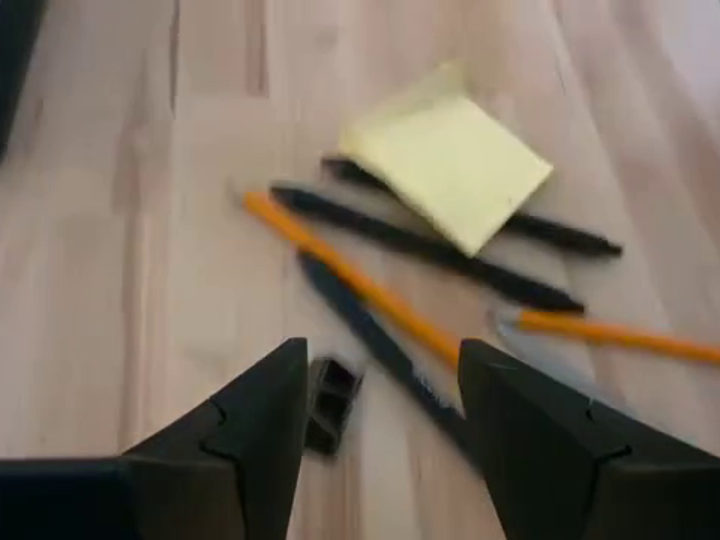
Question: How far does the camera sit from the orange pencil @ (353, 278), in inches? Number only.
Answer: 8

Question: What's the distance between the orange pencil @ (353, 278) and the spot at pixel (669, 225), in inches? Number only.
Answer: 7

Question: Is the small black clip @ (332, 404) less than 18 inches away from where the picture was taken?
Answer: Yes

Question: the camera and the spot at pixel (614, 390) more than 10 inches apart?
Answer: No

